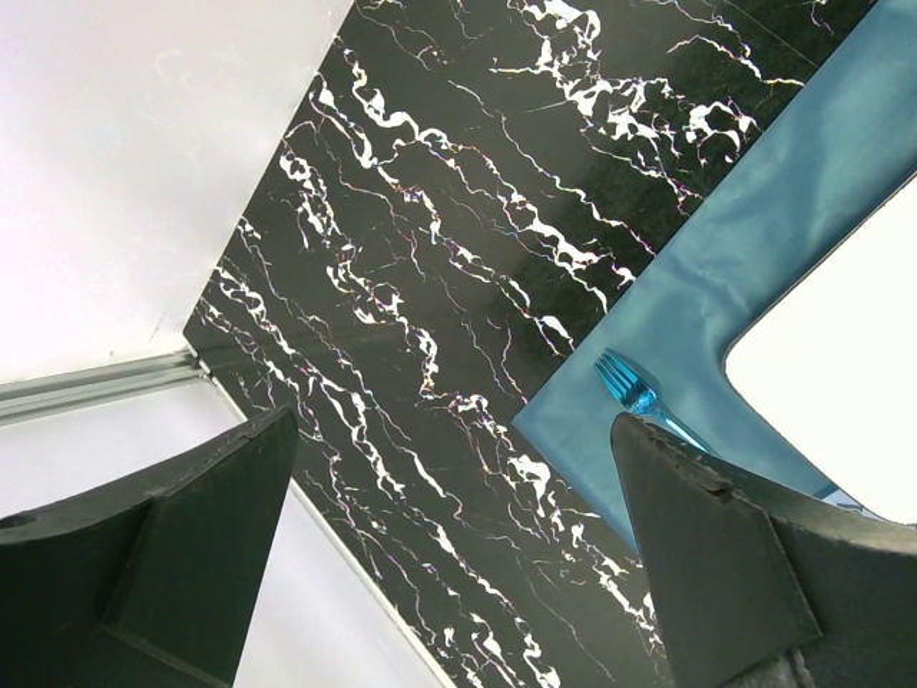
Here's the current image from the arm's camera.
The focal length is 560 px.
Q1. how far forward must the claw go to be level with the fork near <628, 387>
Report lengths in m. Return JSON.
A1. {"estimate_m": 0.171}

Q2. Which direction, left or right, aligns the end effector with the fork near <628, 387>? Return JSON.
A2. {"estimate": "right"}

